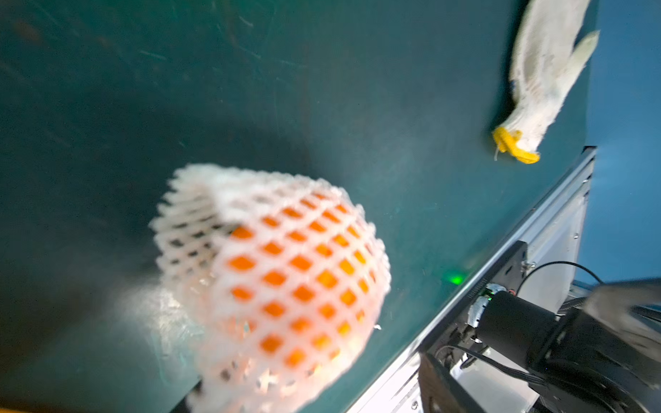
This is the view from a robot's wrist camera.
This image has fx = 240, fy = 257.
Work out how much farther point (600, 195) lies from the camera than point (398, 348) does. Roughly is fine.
16 cm.

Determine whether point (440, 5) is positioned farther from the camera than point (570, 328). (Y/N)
N.

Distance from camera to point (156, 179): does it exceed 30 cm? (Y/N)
N.

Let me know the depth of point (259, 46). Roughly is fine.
12 cm.

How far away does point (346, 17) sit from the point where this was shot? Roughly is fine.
14 cm.

